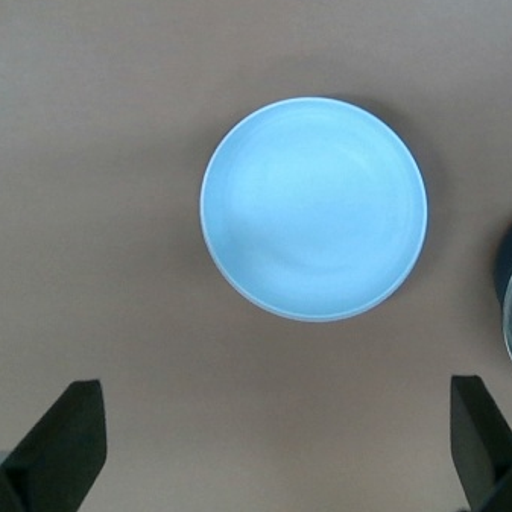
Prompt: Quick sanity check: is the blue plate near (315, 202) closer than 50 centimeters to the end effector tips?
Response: Yes

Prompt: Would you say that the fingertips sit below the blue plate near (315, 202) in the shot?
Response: Yes

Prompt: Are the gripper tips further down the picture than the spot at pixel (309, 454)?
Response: No

